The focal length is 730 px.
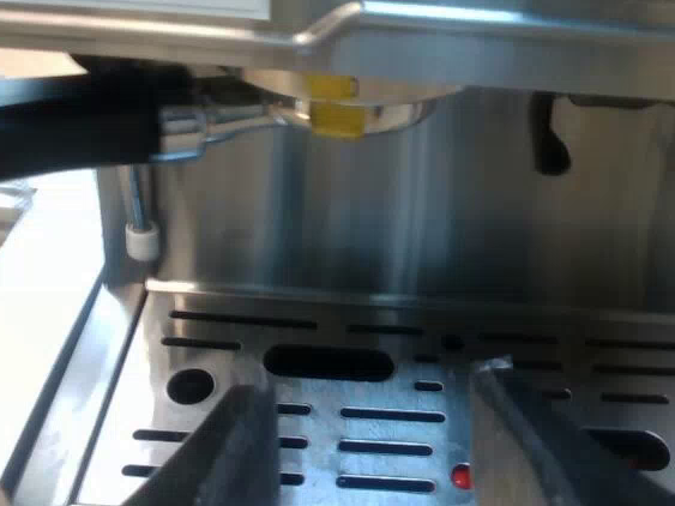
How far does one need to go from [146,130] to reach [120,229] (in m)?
0.148

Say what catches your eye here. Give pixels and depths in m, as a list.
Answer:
- espresso machine (446, 212): 0.316 m
- steam wand (138, 218): 0.318 m

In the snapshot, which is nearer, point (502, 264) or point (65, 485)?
point (65, 485)

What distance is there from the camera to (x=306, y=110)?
0.208 meters

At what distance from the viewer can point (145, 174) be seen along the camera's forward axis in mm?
309

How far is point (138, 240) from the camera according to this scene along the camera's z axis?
0.322 m

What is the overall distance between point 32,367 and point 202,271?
0.082 m

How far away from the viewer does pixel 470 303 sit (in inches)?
13.64

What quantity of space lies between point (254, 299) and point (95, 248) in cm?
9.1

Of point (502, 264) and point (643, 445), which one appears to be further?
point (502, 264)

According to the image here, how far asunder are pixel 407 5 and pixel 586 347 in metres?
0.228

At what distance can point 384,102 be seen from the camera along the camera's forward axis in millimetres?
182

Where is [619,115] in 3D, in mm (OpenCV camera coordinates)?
(109, -53, 284)

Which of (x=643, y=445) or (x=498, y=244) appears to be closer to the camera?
(x=643, y=445)

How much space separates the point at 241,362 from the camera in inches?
12.36

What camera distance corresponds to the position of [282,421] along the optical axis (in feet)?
0.954

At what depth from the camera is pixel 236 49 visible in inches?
6.09

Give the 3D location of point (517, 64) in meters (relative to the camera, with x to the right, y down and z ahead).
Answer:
(0.038, -0.040, 0.154)
